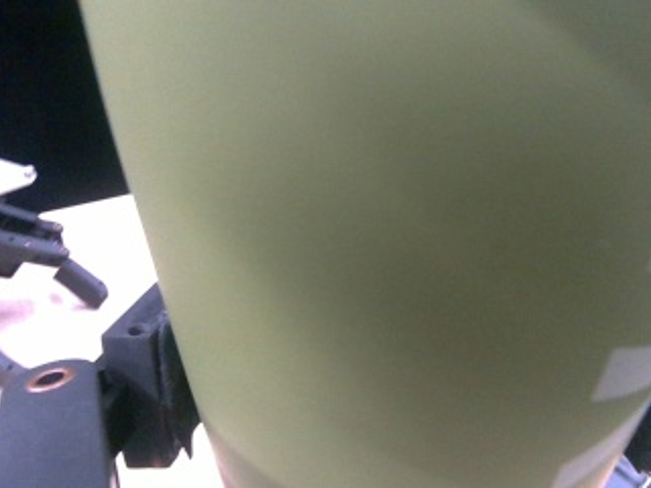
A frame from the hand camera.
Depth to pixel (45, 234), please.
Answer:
Approx. 0.341m.
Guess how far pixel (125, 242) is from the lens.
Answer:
Approx. 0.437m.
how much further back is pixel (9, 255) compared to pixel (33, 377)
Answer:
Approx. 0.255m.
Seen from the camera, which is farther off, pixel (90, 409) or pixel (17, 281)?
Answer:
Pixel (17, 281).
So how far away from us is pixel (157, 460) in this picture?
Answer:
Approx. 0.075m.
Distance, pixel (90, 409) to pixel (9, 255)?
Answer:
Approx. 0.322m.
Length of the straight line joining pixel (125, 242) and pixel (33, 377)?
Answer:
Approx. 0.403m.
